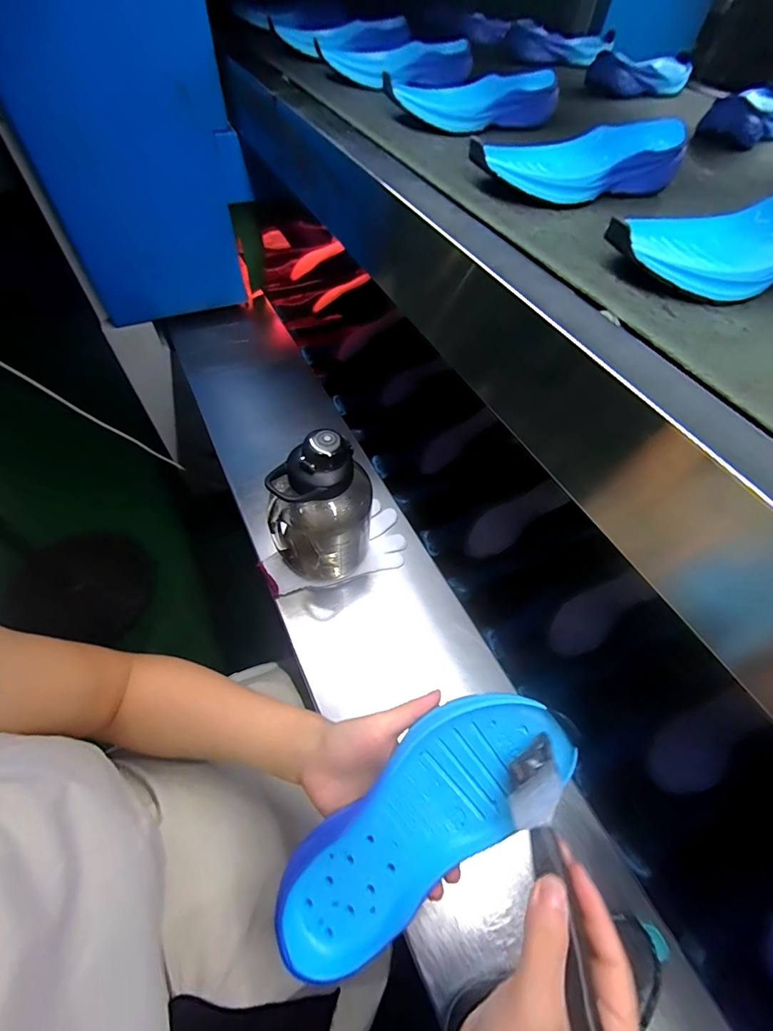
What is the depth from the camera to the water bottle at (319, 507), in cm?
53.0
